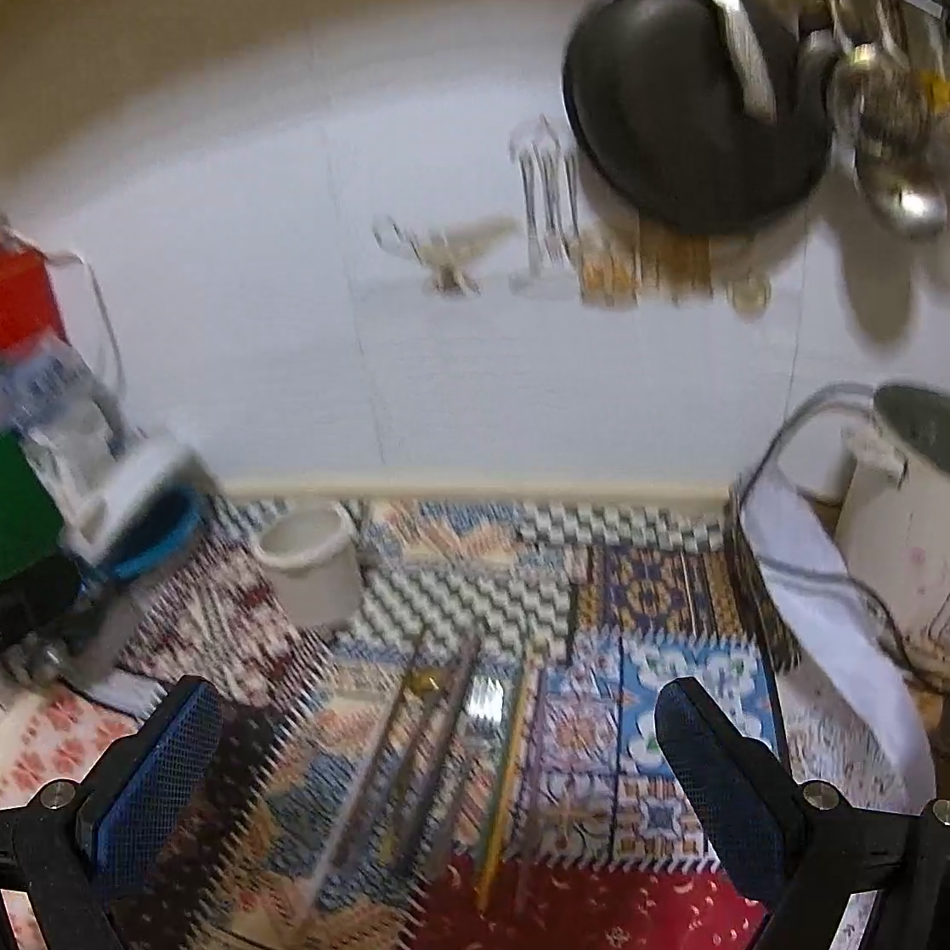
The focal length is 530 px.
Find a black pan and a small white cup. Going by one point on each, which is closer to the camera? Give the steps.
Black pan: at (659, 120), depth ≈ 26.1 cm
Small white cup: at (305, 568), depth ≈ 43.3 cm
Depths: 26.1 < 43.3
Answer: black pan
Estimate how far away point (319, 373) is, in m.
0.53
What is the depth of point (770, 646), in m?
0.39
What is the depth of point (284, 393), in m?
0.56
